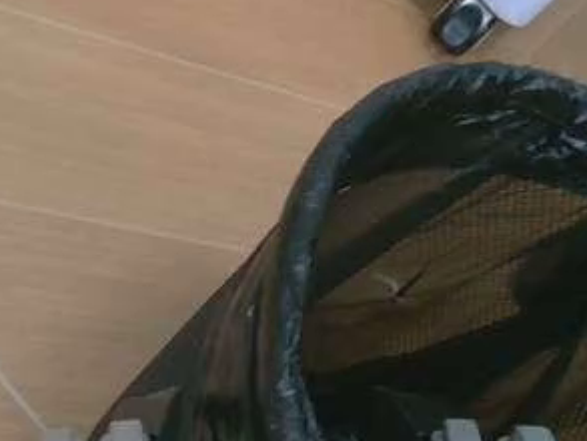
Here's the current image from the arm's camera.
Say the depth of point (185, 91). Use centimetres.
52.8 centimetres

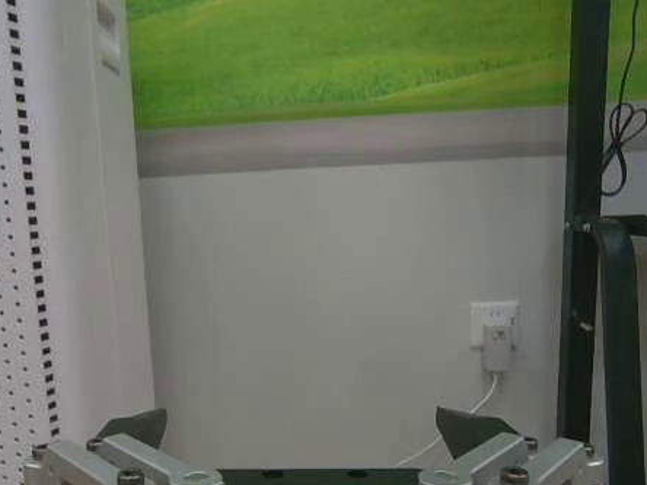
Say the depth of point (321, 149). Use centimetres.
104.0 centimetres

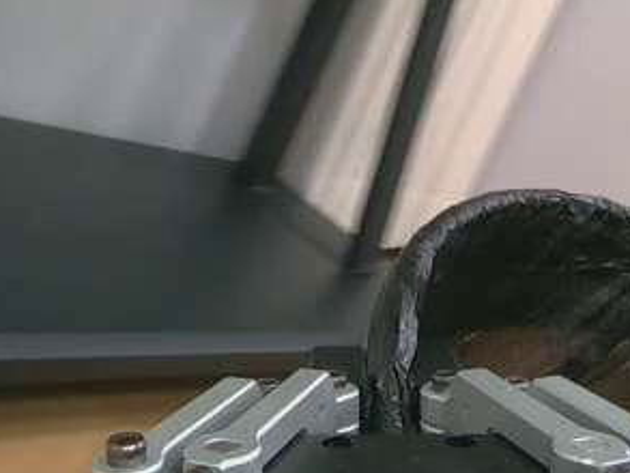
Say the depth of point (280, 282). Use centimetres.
83.6 centimetres

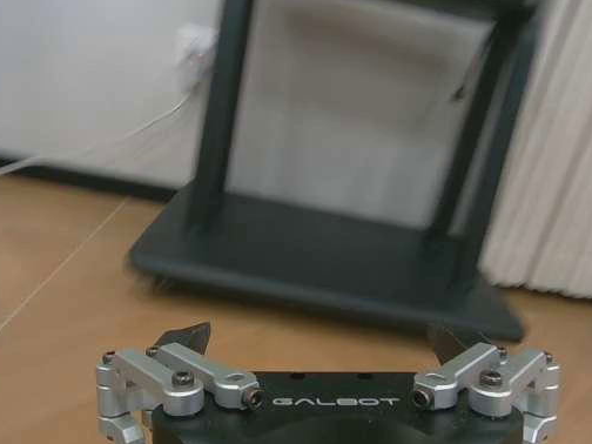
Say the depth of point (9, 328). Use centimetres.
64.0 centimetres

